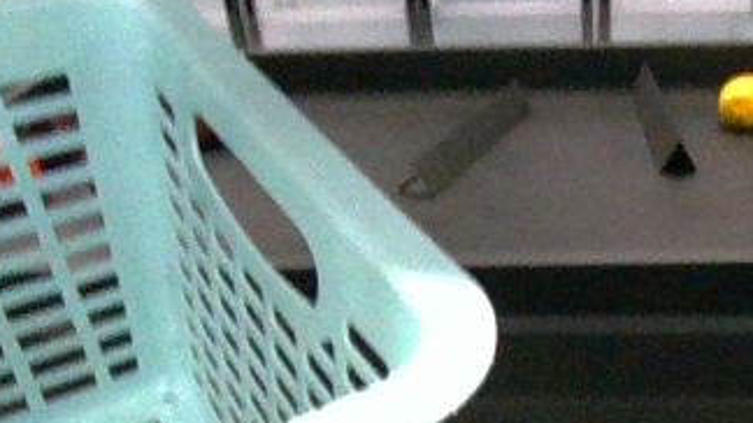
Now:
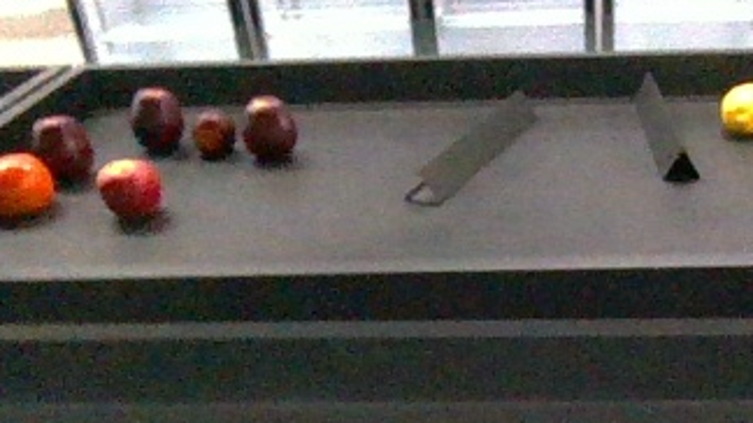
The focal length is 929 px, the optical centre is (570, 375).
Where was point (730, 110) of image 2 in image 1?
[728, 102]
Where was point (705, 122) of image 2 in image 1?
[702, 114]
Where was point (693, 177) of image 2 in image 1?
[690, 171]
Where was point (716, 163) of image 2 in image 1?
[714, 157]
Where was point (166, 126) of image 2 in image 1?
hidden
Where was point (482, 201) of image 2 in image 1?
[476, 193]
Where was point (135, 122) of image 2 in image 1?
hidden
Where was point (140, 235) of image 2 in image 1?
hidden
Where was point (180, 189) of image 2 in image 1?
hidden
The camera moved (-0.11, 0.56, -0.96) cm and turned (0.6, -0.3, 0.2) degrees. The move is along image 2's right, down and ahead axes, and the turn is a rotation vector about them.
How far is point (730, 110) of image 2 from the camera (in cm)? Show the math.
Same point in image 1: (728, 102)
Lens distortion: small
With the camera's turn undone = (728, 102) rotated by (-0.6, 0.3, -0.2) degrees = (732, 112)
Parallax in x = 732 - 730 = 2 px, too small to triangulate
Estimated depth ≈ 133.3 cm
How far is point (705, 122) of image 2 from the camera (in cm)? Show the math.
Same point in image 1: (702, 114)
Lens distortion: small
With the camera's turn undone = (702, 114) rotated by (-0.6, 0.3, -0.2) degrees = (706, 124)
Parallax in y = 124 - 122 = 2 px, too small to triangulate
Estimated depth ≈ 139.4 cm
